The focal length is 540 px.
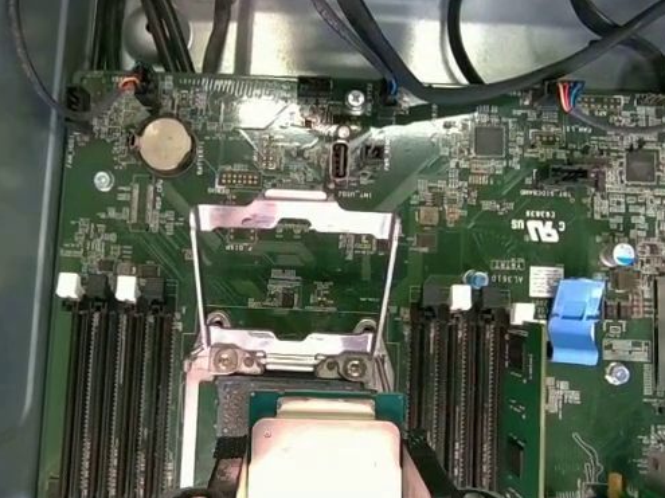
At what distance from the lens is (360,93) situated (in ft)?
0.67

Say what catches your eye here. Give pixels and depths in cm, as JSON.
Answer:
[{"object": "cpu cover", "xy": [292, 218], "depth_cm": 19.7}]

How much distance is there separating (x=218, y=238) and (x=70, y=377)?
2.92 inches

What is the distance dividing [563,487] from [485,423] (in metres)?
0.04

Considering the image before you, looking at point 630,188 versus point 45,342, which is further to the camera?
point 630,188

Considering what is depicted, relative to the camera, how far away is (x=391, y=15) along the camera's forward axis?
0.734 ft

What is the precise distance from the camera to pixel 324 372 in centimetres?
19.3

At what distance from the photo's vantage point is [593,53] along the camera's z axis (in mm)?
198

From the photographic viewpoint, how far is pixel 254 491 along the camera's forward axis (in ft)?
0.47

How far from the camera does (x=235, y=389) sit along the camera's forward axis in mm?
192

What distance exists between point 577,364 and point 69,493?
19.1 centimetres

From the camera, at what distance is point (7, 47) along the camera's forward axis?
0.16 m

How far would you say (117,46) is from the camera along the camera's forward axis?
216 millimetres

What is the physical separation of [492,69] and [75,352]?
19.9 cm

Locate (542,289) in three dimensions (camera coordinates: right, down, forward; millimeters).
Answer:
(78, 15, 205)

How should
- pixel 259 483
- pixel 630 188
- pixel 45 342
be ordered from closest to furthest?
pixel 259 483 < pixel 45 342 < pixel 630 188

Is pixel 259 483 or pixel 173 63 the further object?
pixel 173 63

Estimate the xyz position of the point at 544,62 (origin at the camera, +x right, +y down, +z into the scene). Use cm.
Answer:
(8.8, -7.8, 22.6)
